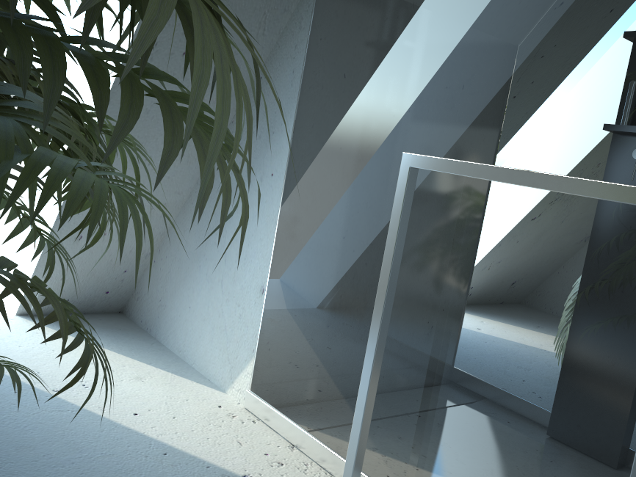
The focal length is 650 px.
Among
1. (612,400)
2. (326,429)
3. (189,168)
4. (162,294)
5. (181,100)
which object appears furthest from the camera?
(162,294)

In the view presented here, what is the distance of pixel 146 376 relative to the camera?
85.8 inches

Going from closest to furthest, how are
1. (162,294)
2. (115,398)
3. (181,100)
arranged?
(181,100), (115,398), (162,294)

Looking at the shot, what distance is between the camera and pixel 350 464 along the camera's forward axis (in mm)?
1503

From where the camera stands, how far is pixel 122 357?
2.30 metres

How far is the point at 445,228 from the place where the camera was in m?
1.49

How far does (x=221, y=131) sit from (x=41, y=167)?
243 mm

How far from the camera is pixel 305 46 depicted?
1.92m

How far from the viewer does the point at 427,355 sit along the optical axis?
151 centimetres

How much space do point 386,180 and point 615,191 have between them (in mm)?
656

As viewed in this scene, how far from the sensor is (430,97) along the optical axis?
1538 mm

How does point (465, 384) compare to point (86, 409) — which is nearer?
point (465, 384)

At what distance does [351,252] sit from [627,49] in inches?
31.9

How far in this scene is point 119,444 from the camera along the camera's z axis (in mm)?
1693

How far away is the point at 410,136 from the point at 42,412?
4.07 feet

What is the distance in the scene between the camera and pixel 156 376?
7.17ft

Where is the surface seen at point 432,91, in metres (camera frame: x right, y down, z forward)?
(0.27, -0.35, 1.53)

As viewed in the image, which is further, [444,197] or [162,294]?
[162,294]

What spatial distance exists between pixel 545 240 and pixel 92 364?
1.57 meters

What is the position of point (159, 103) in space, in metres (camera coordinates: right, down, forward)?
(-0.10, -0.08, 0.39)

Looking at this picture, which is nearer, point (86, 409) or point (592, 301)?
point (592, 301)

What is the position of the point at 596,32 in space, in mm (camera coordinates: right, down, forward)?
(526, -389, 1231)

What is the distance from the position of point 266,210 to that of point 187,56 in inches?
60.9
